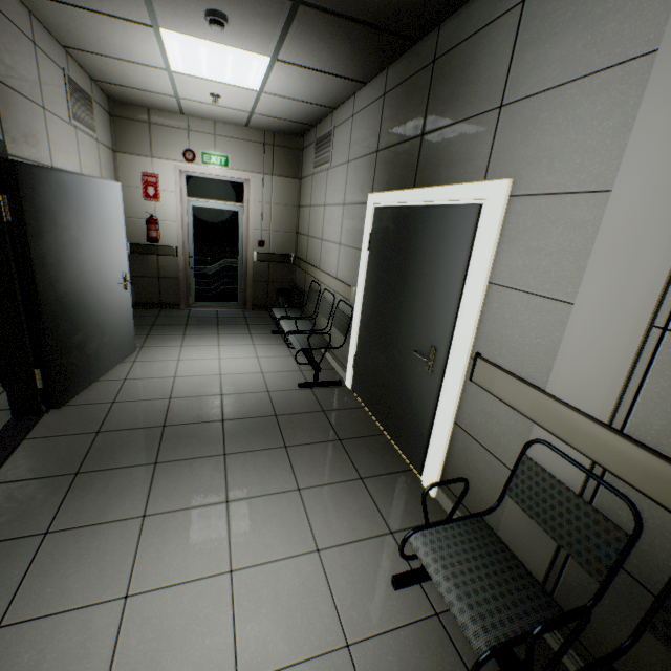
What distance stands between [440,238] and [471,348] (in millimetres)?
821

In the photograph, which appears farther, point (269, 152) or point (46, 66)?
point (269, 152)

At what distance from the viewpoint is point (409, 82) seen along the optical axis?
282 centimetres

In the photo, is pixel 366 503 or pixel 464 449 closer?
pixel 464 449

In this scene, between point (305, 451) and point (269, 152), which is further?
point (269, 152)

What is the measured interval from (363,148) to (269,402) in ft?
9.67

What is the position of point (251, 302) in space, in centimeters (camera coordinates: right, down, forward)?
(-173, -68, 688)

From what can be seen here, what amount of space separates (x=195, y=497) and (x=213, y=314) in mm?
4606

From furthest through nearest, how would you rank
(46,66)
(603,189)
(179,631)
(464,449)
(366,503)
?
(46,66) > (366,503) > (464,449) > (179,631) > (603,189)

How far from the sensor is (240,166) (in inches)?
237

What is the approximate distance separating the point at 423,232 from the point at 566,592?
2300 millimetres

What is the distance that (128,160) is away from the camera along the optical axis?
18.0ft

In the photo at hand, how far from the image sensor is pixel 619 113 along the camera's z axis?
1.37 m

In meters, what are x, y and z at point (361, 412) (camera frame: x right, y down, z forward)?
(0.27, 0.82, 3.57)

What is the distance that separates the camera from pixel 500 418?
6.44 ft

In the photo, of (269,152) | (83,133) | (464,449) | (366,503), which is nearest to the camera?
(464,449)

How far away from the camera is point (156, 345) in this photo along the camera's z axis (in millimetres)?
4711

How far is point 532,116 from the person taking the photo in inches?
68.7

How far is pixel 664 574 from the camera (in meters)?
1.25

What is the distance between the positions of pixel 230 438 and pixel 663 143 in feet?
10.3

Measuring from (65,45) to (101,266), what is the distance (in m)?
2.23

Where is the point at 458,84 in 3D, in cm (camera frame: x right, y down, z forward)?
(83, -169, 226)

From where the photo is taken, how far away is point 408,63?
2.83 metres
